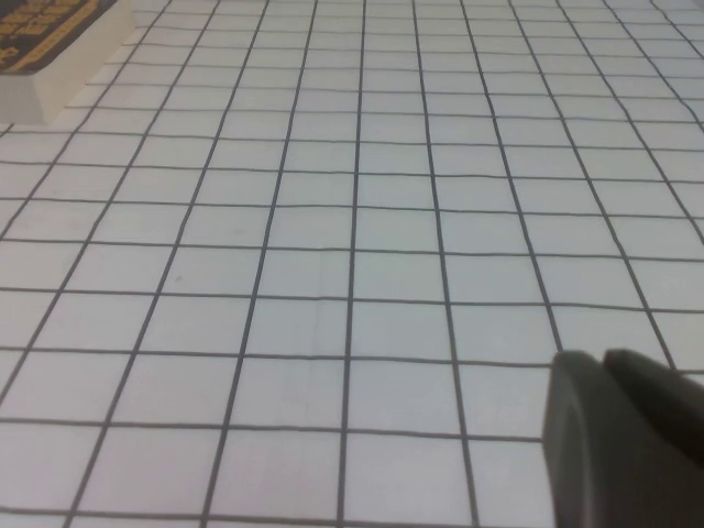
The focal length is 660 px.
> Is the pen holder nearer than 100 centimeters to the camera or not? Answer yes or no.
The camera can't see the pen holder from here.
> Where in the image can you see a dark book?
(55, 55)
